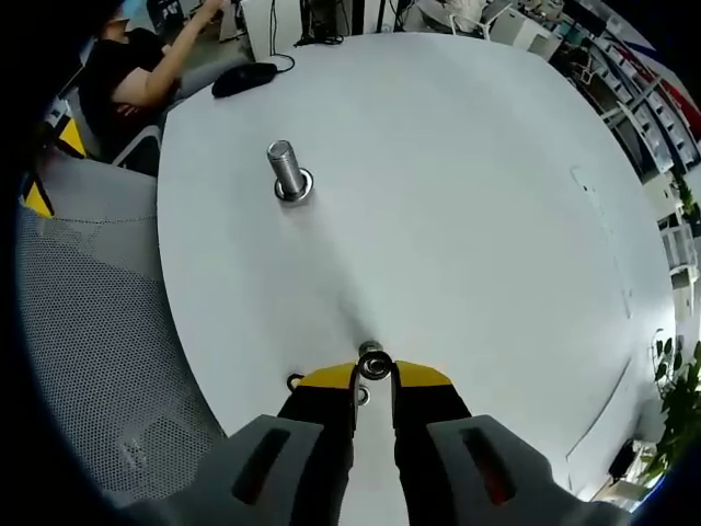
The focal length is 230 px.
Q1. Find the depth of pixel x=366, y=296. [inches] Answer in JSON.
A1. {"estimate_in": 7.7}

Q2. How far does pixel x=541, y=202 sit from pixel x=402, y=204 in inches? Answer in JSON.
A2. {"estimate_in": 8.3}

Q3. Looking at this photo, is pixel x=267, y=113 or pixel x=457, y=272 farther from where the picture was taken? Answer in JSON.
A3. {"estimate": "pixel x=267, y=113"}

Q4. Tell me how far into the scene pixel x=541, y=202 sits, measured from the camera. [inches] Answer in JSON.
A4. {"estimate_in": 9.3}

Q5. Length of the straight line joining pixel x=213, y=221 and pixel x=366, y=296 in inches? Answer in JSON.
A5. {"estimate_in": 6.8}

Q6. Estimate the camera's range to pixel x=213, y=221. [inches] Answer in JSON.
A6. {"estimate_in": 7.9}

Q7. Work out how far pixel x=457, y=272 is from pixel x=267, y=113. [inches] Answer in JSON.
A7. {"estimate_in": 11.7}

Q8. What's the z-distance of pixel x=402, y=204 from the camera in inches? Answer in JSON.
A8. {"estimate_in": 8.6}

